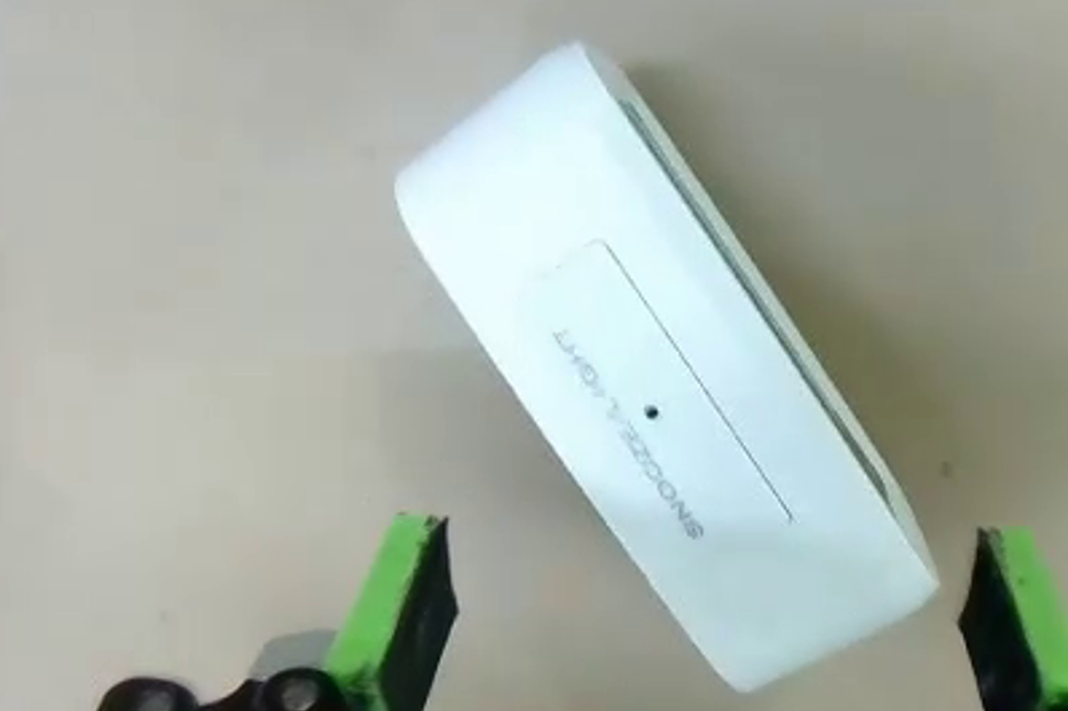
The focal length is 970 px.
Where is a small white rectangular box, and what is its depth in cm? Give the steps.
Position in the image: (650, 401)
Opposite edges: (484, 107), (847, 645)
Size in the image = √((847 - 484)² + (645 - 107)²) = 649 px
Actual size ≈ 13.0 cm
Distance from the camera = focal length · actual size / size in the image = 970 · 13.0 / 649 = 19.4 cm
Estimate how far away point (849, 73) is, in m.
0.236
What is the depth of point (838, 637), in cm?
18.3
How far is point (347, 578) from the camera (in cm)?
25.8
